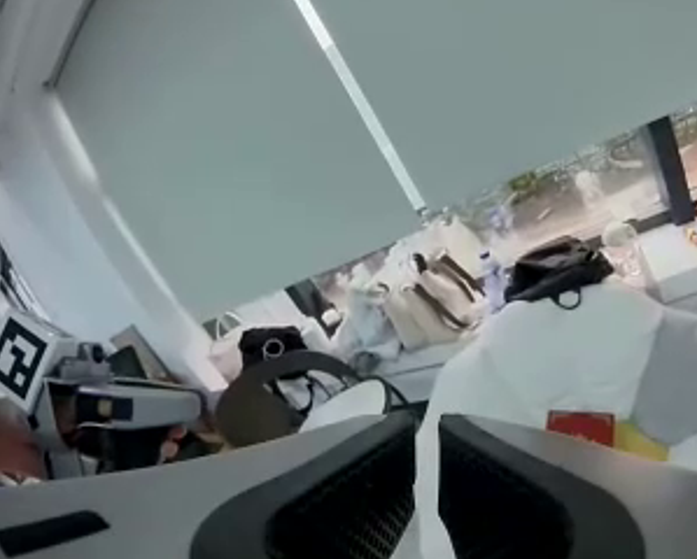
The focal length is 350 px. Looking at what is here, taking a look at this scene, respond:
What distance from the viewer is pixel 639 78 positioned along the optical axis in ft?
2.198

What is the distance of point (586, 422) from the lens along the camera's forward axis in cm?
73.2

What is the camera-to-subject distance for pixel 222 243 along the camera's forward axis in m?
1.745

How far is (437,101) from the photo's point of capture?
978 mm

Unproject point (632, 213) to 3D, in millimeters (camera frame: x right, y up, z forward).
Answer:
(1032, 228, 1003)

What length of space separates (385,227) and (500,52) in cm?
72.3

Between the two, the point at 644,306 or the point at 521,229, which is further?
the point at 521,229

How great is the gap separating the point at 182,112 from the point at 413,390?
1539mm

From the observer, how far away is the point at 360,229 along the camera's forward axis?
1.357 meters

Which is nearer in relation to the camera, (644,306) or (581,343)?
(644,306)

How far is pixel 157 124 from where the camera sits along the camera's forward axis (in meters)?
1.535

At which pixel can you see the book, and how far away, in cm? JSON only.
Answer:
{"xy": [581, 429], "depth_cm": 72.9}

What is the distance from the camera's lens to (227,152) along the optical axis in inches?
56.66

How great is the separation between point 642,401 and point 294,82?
1448 mm

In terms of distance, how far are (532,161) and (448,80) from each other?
36.8 cm

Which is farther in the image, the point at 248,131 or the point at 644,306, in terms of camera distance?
the point at 248,131

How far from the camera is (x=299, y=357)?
1.404 m

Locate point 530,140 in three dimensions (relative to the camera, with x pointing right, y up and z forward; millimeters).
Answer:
(544, 422, 916)
